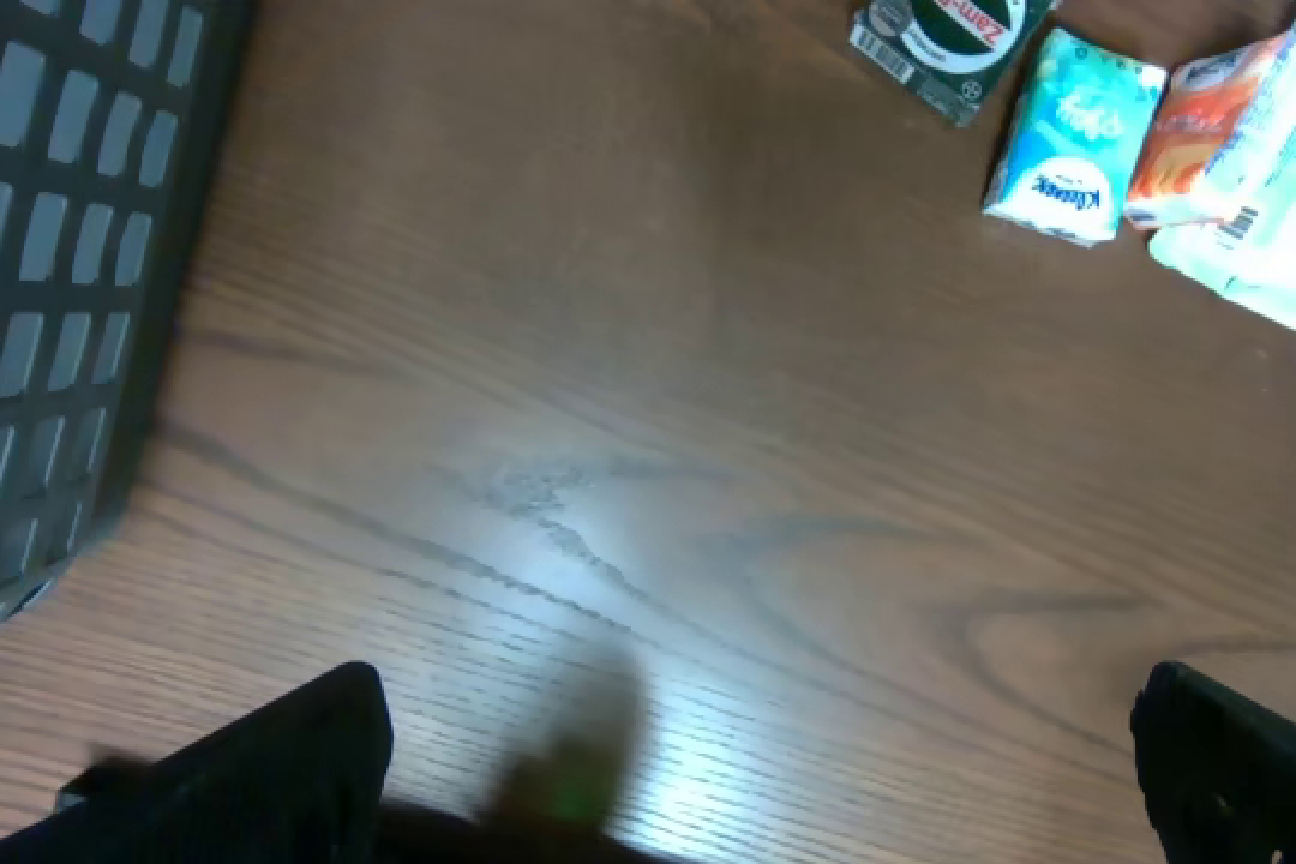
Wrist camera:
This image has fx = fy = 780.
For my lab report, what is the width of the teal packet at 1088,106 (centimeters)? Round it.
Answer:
5 cm
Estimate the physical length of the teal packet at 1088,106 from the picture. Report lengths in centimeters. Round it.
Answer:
8 cm
